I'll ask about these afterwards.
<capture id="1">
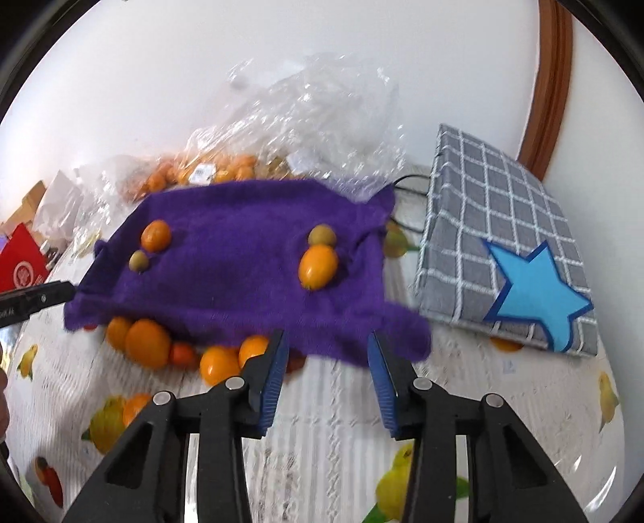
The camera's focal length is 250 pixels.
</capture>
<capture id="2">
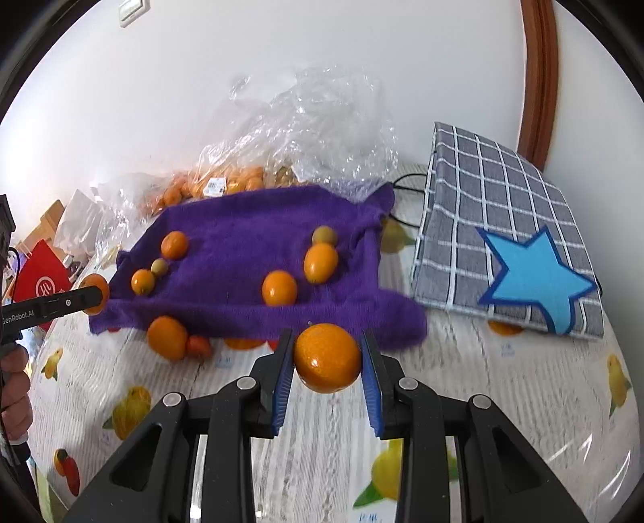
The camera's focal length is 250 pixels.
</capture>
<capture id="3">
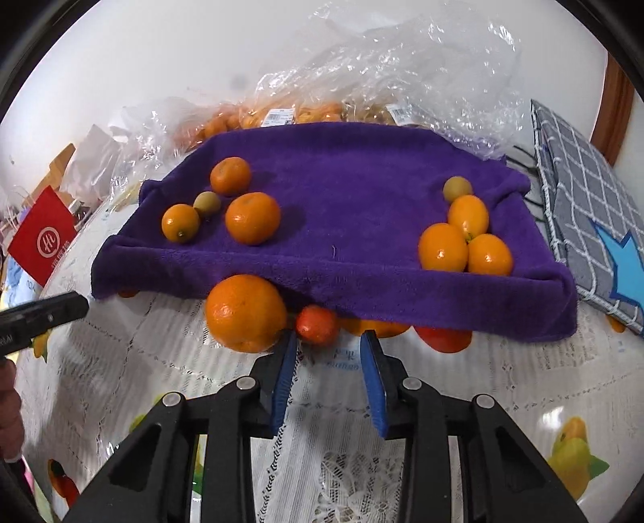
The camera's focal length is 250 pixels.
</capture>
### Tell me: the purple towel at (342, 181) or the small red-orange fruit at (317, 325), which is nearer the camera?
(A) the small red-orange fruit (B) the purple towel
(A)

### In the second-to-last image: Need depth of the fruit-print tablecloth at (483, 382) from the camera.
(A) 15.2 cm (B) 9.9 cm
(A)

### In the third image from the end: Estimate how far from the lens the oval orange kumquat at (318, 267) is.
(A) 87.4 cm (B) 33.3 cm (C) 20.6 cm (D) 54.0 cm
(C)

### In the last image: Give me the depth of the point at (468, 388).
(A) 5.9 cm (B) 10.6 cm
(B)

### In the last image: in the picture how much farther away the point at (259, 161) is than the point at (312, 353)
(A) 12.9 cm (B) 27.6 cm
(A)

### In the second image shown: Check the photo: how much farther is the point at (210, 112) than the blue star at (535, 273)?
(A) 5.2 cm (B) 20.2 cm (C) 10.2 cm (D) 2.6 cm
(B)

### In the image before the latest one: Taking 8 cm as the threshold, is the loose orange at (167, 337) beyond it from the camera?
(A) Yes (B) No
(A)

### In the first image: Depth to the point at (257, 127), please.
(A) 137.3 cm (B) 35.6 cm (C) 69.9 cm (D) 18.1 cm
(B)

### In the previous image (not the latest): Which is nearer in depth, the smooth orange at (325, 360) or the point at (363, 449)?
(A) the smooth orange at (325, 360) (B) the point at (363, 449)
(A)

